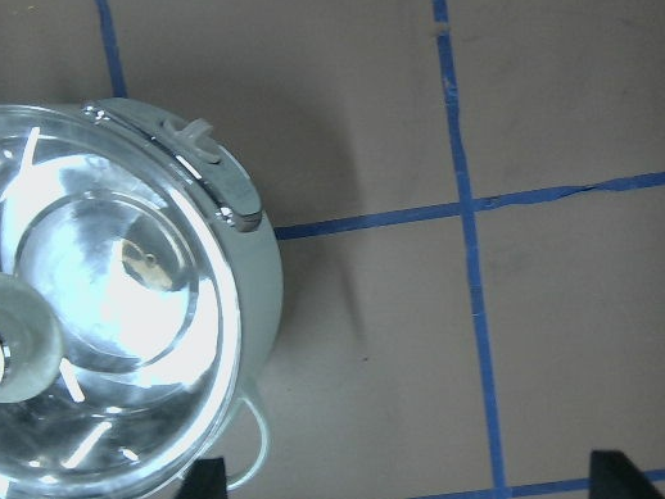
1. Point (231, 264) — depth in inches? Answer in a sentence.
The distance between the lens and point (231, 264) is 13.0 inches.
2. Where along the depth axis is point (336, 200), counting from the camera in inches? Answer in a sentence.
Point (336, 200) has a depth from the camera of 17.6 inches.
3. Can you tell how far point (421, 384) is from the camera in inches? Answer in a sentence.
From the viewpoint of this photo, point (421, 384) is 18.4 inches away.
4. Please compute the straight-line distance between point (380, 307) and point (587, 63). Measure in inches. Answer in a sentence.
The straight-line distance between point (380, 307) and point (587, 63) is 9.2 inches.
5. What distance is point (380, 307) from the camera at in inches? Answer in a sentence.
The camera sees point (380, 307) at a depth of 18.1 inches.
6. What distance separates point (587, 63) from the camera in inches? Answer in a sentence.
The range from the camera to point (587, 63) is 16.2 inches.
